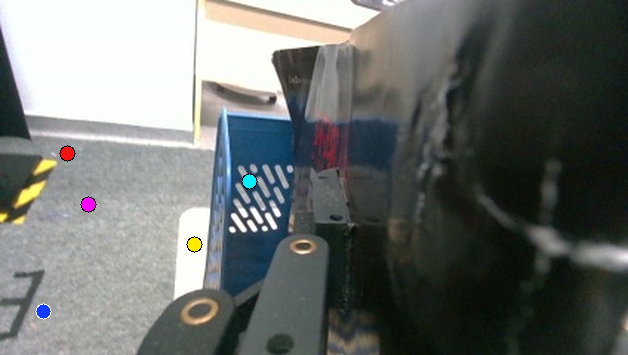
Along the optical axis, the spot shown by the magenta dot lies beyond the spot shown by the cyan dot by 91.9 cm.
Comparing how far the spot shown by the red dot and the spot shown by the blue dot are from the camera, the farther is the spot shown by the red dot.
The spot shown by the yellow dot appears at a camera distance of 45.1 cm.
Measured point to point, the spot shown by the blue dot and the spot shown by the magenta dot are 41.9 cm apart.
